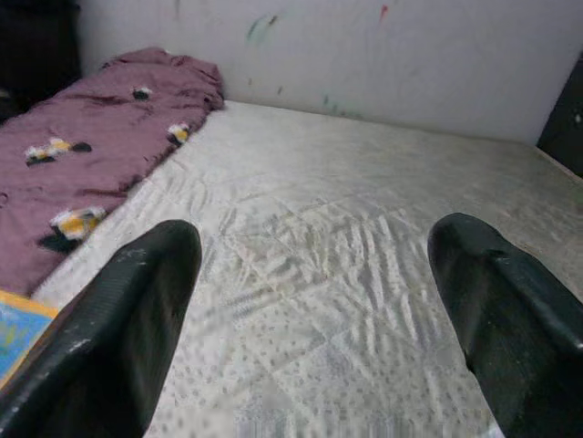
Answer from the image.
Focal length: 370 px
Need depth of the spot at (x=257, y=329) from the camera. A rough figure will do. 20 in
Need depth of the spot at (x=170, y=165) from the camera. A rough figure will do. 35 in
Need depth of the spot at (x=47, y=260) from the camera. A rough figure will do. 21 in
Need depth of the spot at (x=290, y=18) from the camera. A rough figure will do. 50 in
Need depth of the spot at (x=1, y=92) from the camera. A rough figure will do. 44 in
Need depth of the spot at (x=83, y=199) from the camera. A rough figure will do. 27 in
